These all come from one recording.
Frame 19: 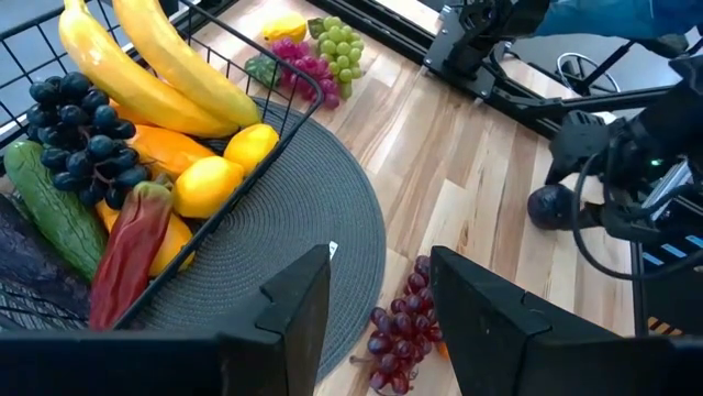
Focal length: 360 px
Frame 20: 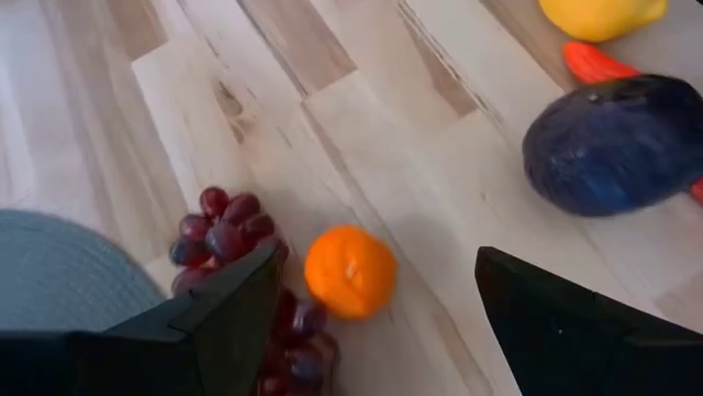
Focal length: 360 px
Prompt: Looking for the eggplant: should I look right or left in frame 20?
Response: right

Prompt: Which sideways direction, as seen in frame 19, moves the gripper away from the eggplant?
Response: right

